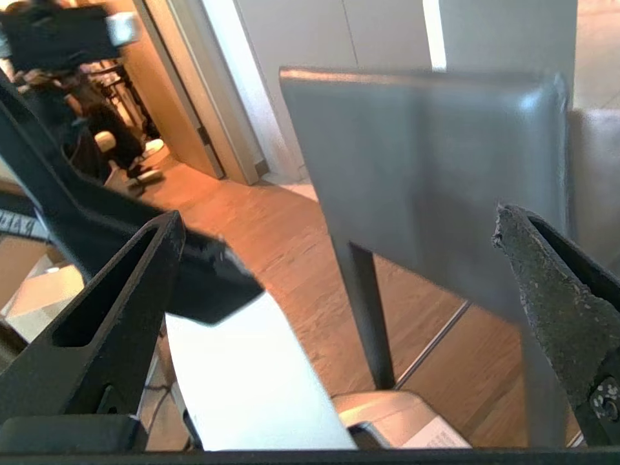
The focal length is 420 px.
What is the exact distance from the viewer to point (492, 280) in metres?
0.414

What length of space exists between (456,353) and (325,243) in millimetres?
695

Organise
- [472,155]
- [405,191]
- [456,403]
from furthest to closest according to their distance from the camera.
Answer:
[456,403]
[405,191]
[472,155]

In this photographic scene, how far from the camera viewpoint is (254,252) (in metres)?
1.725

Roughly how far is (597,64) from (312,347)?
211.5 cm

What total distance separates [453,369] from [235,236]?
116.3cm

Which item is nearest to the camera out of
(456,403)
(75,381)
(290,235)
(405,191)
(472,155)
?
(75,381)

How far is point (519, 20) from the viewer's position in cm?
108.5

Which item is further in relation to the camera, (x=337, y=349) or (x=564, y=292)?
(x=337, y=349)

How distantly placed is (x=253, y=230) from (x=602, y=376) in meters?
1.829

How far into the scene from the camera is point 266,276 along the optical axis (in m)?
1.577

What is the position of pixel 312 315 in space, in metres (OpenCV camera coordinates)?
(0.008, 0.263, 1.326)

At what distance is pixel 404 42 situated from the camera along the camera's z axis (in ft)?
7.402

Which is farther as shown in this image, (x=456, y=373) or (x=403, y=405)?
(x=456, y=373)

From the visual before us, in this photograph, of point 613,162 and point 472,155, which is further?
point 613,162

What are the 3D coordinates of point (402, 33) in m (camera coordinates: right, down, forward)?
(0.497, -1.064, 2.234)

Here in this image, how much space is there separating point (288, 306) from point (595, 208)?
103.7 centimetres

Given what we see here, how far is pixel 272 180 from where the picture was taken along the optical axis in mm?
2235

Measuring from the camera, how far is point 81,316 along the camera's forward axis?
0.278ft

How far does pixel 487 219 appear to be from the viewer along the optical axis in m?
0.373

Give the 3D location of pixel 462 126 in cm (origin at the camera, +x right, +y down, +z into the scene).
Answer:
(12.4, -8.5, 33.8)

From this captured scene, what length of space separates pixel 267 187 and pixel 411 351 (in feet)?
4.338

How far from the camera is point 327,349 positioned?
1194 millimetres
